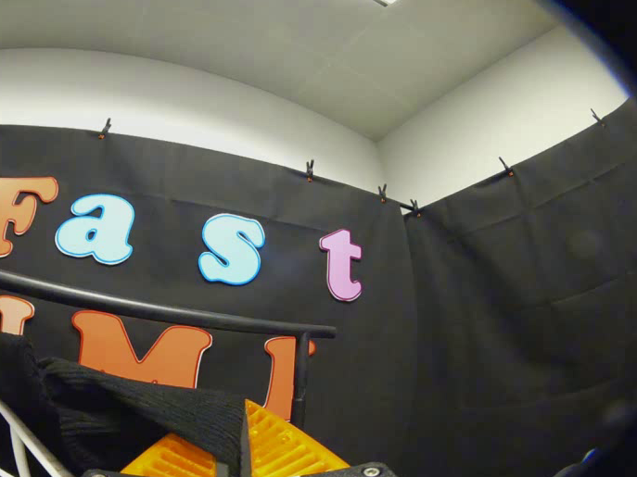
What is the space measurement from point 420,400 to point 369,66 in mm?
2500

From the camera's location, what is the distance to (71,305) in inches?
7.30

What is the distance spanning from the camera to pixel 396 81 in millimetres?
2150

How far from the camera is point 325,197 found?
120.8cm

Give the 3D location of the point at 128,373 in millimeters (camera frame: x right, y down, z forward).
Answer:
(-460, 398, 565)

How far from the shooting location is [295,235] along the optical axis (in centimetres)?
103.8

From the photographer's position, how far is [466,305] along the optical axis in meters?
1.11

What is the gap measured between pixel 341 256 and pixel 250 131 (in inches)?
53.30

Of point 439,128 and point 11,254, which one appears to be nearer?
point 11,254

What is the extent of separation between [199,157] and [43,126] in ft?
2.20

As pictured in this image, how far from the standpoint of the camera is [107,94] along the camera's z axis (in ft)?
4.39

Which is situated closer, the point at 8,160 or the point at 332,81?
the point at 8,160

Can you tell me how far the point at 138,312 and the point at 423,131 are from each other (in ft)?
8.69

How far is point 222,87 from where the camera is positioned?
1.95 meters

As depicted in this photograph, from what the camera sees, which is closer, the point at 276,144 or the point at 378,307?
the point at 378,307

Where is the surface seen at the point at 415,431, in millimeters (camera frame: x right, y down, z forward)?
(490, 860, 948)

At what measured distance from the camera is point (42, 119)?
0.99m
